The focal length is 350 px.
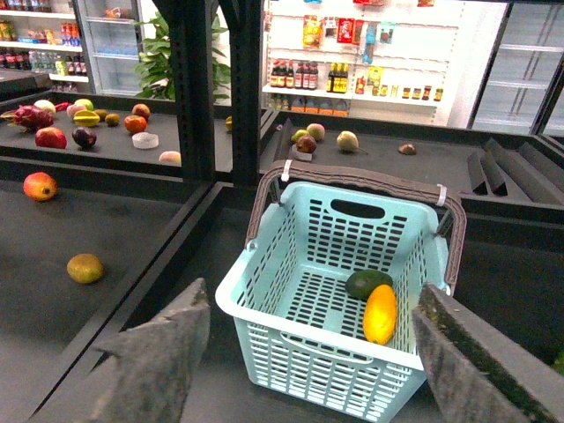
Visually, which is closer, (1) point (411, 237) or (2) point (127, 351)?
(2) point (127, 351)

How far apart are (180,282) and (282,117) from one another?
1230mm

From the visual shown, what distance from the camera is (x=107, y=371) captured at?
2.69 inches

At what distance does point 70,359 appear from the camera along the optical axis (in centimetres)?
48.7

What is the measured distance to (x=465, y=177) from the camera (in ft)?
4.231

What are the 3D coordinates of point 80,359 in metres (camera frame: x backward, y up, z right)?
(-0.486, -0.200, -0.280)

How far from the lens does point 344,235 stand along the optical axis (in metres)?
0.713

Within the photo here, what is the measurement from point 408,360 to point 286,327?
0.433ft

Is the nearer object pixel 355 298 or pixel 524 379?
pixel 524 379

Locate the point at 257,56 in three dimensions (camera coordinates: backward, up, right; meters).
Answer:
(-0.839, 0.382, -0.057)

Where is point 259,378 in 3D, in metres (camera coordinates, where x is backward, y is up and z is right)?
(-0.506, -0.234, -0.032)

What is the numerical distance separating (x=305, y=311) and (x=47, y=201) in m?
0.811

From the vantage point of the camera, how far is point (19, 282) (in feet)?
2.282

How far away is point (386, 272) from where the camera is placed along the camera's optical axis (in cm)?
72.2

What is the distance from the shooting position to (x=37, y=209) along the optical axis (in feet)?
3.107

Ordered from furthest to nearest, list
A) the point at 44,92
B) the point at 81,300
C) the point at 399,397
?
1. the point at 44,92
2. the point at 81,300
3. the point at 399,397

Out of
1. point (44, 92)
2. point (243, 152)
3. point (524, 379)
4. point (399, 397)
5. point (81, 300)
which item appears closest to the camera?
point (524, 379)

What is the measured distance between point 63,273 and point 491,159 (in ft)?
4.798

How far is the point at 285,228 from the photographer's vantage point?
2.133 ft

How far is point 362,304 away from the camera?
26.66 inches

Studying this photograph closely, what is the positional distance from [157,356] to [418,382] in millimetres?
390

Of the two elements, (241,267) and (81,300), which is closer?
(241,267)

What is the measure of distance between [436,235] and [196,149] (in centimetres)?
65.4
